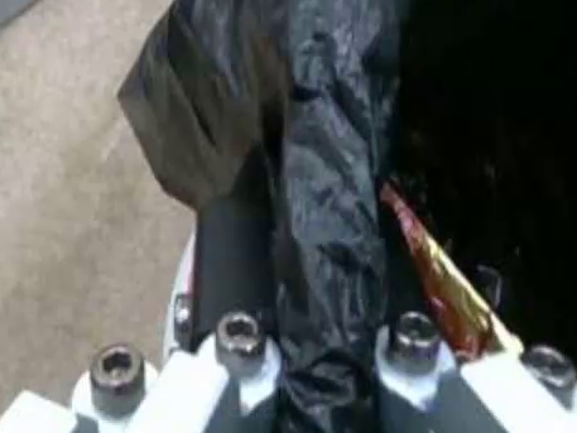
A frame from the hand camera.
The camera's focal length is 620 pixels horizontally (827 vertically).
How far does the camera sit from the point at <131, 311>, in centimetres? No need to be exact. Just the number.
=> 48
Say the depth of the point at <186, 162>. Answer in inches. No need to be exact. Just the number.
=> 7
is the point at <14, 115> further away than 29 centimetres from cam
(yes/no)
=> yes
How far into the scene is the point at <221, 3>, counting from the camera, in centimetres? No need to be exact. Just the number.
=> 14
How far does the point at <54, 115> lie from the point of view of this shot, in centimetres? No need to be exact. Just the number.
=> 55
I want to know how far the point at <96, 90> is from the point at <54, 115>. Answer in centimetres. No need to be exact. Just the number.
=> 4
